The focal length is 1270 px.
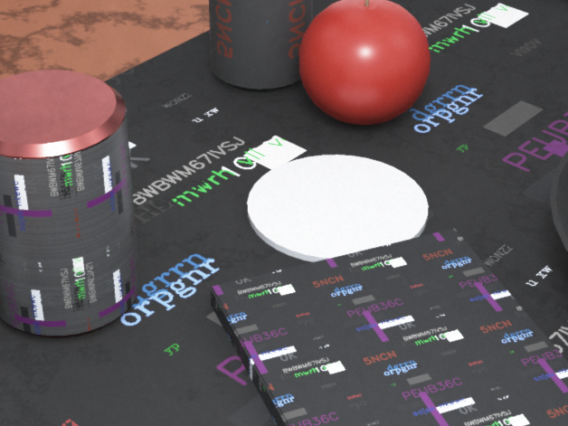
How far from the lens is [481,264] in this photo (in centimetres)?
64.2

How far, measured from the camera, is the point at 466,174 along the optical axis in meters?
0.731

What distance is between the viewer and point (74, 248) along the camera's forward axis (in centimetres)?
58.0

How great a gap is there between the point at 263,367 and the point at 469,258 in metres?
0.133

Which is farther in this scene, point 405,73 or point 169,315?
point 405,73

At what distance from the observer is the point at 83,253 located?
22.98 inches

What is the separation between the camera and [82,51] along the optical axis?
259.2 cm

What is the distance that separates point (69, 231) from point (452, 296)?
0.188 meters

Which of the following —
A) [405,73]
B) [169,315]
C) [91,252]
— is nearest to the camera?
[91,252]

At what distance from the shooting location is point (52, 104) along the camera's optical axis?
0.577 meters

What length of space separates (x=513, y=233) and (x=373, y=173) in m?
0.089

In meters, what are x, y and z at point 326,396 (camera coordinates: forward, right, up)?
(0.564, 0.019, -0.081)

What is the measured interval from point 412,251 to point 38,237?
193 millimetres

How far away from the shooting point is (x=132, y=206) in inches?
23.86

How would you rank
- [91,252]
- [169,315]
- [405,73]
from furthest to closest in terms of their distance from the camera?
[405,73]
[169,315]
[91,252]

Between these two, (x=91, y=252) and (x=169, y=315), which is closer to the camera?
(x=91, y=252)

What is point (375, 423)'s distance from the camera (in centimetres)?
55.0

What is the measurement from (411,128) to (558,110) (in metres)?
0.095

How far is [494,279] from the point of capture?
24.89 inches

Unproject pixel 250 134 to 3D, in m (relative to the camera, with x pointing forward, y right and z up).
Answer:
(0.765, -0.020, 0.047)

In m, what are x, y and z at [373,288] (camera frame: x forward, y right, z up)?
(0.627, 0.044, -0.037)

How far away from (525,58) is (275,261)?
27.6 centimetres
